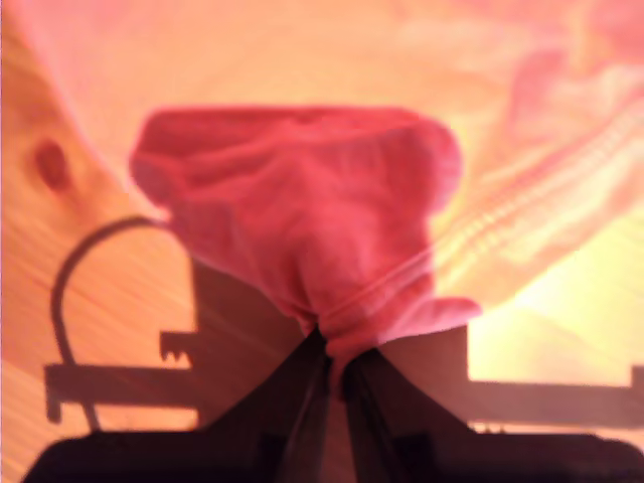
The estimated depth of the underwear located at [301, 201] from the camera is 5 inches.
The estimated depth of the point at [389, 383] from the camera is 4 inches.
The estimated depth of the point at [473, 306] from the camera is 5 inches.
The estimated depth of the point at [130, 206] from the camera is 6 inches.
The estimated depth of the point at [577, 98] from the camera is 5 inches.
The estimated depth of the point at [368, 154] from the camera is 5 inches.
